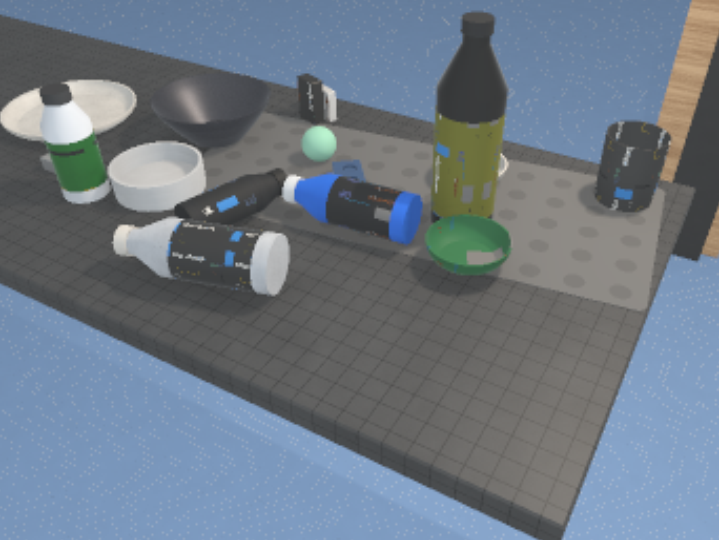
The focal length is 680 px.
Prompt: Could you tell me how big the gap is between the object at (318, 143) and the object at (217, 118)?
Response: 0.064m

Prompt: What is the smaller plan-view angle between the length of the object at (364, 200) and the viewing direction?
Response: 63°

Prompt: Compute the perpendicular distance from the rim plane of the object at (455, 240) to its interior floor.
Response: 0.023m

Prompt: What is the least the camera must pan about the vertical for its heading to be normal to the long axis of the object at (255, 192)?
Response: 42°

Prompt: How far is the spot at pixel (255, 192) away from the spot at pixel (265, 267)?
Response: 0.146m

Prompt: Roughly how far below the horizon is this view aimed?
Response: 39°

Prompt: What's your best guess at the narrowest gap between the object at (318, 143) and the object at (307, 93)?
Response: 0.071m

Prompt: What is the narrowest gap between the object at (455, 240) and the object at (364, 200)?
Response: 0.022m

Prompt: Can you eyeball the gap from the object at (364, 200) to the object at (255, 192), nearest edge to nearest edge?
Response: 0.007m

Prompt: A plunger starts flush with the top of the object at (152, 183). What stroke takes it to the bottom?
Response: 0.024m

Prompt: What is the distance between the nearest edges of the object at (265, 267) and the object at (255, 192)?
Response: 0.009m

